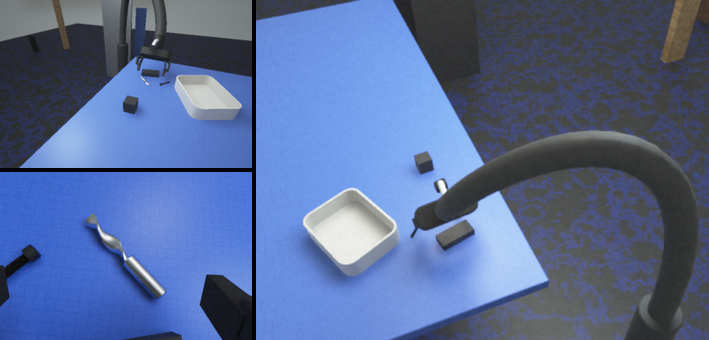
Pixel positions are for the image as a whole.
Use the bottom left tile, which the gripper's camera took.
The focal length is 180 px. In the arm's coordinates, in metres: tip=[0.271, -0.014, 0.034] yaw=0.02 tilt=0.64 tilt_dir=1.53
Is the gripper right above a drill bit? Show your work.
Drill bit: at (129, 260)
Where the gripper would land, going straight down: (108, 292)
Offset right in the image ≈ 0.014 m
Offset up in the image ≈ 0.023 m
Image right, in the arm's axes = (cos(yaw), sin(yaw)) = (cos(0.02), sin(0.02)) = (1.000, 0.020)
Image up, in the arm's axes = (-sin(yaw), cos(yaw)) = (-0.020, 1.000)
Move = offset right × image right + offset up × image up = 0.014 × (1.000, 0.020) + 0.023 × (-0.020, 1.000) = (0.014, 0.023) m
Goal = tip + move = (0.271, -0.014) + (0.014, 0.023) = (0.285, 0.009) m
Length of the move = √(0.014² + 0.023²) = 0.027 m
Lined up (within 0.02 m)? 0.027 ≥ 0.02, so no
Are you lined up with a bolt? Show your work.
Bolt: at (22, 260)
Where the gripper would land, going straight down: (108, 292)
Offset right in the image ≈ -0.063 m
Offset up in the image ≈ 0.019 m
Image right, in the arm's axes = (cos(yaw), sin(yaw)) = (cos(0.02), sin(0.02)) = (1.000, 0.020)
Image up, in the arm's axes = (-sin(yaw), cos(yaw)) = (-0.020, 1.000)
Move = offset right × image right + offset up × image up = -0.063 × (1.000, 0.020) + 0.019 × (-0.020, 1.000) = (-0.063, 0.018) m
Goal = tip + move = (0.271, -0.014) + (-0.063, 0.018) = (0.208, 0.004) m
Length of the move = √((-0.063)² + 0.018²) = 0.066 m
Lined up (within 0.02 m)? 0.066 ≥ 0.02, so no
